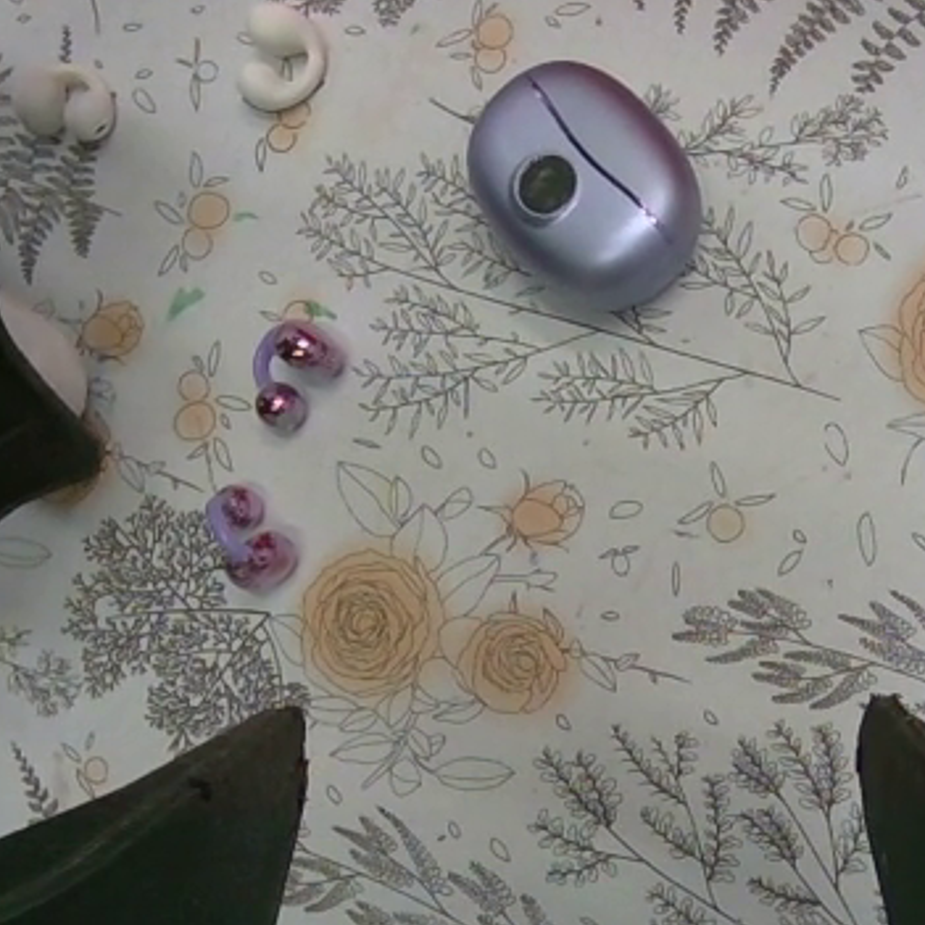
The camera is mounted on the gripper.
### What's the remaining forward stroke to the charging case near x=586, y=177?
approximately 15.2 cm

